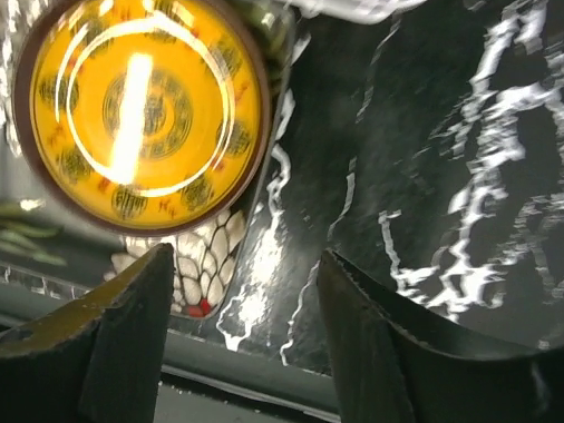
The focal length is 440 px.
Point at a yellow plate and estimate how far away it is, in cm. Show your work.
Position in the image: (143, 102)
Opposite edges: (15, 105), (269, 105)
Span in pixels = 269 − 15 = 254 px
Real span ≈ 15.2 cm
Distance from the camera = focal length × real span ÷ span in pixels = 440 × 15.2 ÷ 254 = 26.3 cm
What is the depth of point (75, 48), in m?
0.253
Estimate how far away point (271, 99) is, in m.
0.243
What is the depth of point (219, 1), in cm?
23.4
